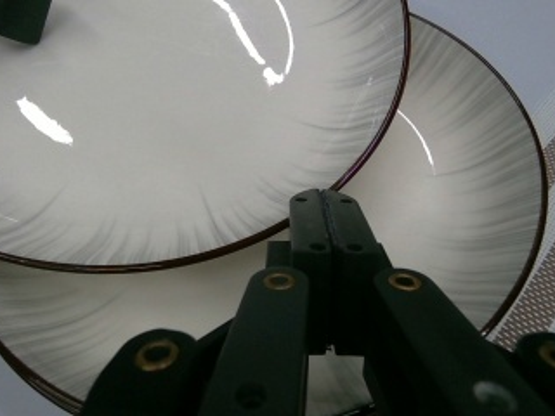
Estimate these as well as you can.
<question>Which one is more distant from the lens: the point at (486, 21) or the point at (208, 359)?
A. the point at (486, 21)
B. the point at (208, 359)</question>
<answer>A</answer>
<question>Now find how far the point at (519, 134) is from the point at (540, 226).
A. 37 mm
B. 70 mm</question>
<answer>A</answer>
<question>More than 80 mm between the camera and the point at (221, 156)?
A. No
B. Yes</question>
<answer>B</answer>
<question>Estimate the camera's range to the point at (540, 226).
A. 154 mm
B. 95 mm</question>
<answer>B</answer>
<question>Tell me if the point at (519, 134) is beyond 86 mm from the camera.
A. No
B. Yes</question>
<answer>B</answer>
